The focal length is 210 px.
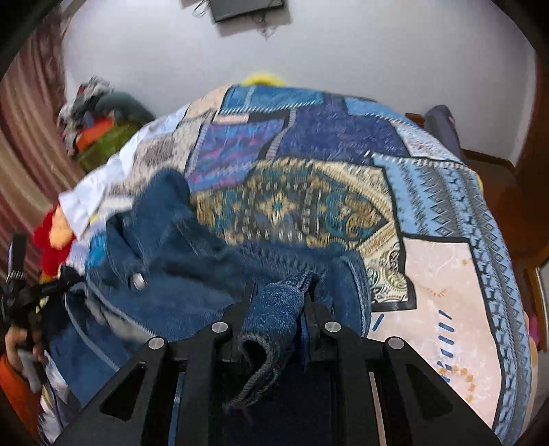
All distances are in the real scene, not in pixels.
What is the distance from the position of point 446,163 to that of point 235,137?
0.406m

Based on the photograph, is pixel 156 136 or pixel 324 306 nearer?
pixel 324 306

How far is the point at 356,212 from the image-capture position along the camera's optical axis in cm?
19.2

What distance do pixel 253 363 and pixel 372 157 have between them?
271mm

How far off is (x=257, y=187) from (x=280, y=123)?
26.0 cm

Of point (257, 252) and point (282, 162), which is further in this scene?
point (282, 162)

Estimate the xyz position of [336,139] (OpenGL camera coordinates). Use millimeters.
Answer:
(88, 137, -284)

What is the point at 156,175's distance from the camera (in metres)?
0.200

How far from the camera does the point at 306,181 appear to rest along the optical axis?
218 millimetres

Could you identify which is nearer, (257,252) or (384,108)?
(257,252)

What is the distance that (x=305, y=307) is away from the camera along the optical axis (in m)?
0.092

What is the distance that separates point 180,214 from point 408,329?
214mm

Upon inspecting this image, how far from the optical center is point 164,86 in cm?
103.6

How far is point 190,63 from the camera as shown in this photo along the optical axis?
918mm

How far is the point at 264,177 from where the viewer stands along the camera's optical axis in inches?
9.11

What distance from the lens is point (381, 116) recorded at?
333mm

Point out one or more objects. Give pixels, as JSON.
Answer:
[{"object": "dark wall-mounted screen", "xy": [247, 8]}]

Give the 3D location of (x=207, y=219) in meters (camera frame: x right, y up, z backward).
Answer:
(-0.073, 0.012, -0.214)
